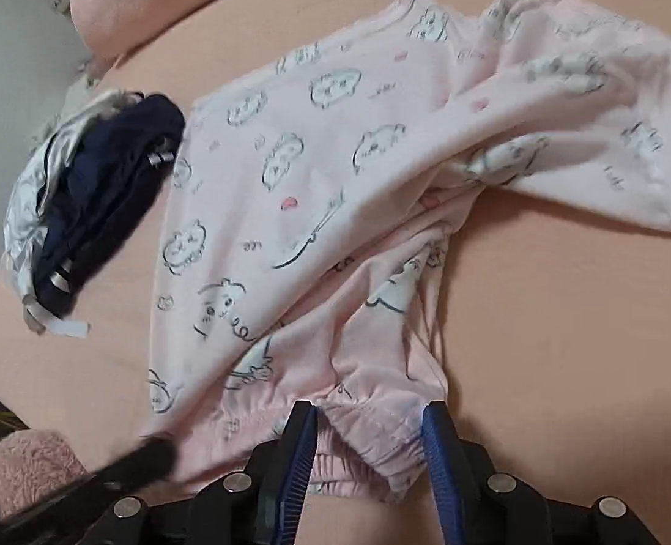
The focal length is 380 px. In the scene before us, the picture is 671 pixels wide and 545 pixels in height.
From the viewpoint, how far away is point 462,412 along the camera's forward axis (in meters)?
0.138

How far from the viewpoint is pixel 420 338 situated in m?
0.150

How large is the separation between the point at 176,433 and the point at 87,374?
172 mm

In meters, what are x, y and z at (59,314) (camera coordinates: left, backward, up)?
(0.324, -0.352, -0.035)

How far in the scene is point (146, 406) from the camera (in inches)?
9.03

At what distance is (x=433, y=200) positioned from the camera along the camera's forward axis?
0.162 m

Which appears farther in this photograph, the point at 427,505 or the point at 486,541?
the point at 427,505

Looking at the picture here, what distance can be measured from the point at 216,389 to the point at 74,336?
25.5cm

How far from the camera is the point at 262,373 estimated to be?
0.165 m

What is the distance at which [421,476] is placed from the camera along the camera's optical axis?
5.50 inches

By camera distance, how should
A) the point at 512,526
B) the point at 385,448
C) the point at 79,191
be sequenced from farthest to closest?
the point at 79,191
the point at 385,448
the point at 512,526

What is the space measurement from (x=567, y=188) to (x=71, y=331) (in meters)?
0.438

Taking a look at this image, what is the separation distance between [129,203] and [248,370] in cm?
26.3

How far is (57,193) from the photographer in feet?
1.145

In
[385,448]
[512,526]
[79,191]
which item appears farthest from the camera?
[79,191]

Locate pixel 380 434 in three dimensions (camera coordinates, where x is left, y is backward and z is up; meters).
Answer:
(-0.016, -0.131, -0.060)

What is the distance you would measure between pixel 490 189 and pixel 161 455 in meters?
0.226

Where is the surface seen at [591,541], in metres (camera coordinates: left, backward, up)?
(-0.053, -0.050, -0.055)

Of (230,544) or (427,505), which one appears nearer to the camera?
(230,544)

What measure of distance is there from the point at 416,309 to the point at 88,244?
1.160 feet

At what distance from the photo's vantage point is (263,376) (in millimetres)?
166

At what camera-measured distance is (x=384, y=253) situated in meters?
0.160

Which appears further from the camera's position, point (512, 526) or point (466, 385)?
point (466, 385)
